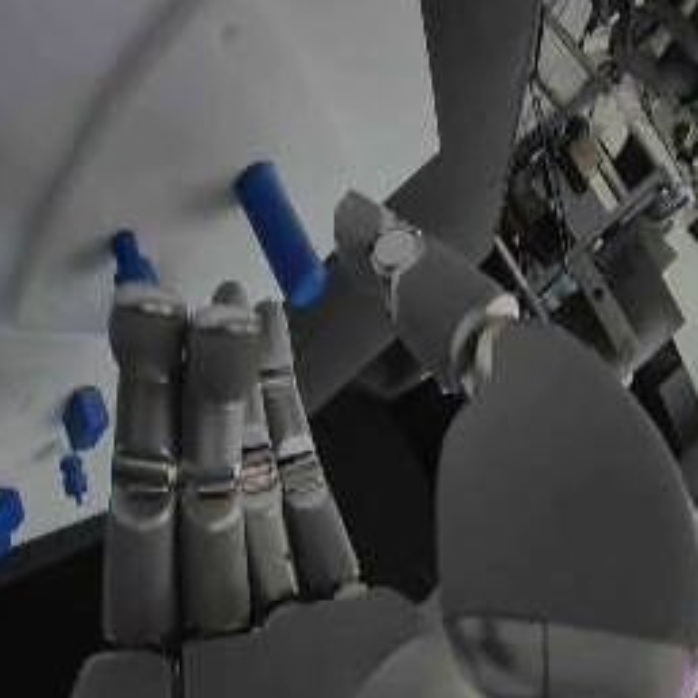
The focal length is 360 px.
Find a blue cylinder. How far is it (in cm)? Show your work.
Position in the image: (281, 232)
Edge pixels: (248, 168), (314, 302)
Apparent size = √((314 − 248)² + (302 − 168)²) = 149 px
True size ≈ 4.5 cm
Distance from the camera = focal length × true size ÷ apparent size = 360 × 4.5 ÷ 149 = 10.9 cm
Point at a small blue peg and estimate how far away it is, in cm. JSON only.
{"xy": [129, 256], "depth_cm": 9.4}
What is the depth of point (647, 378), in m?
2.829
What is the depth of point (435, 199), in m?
0.262
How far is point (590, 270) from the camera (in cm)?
102.5
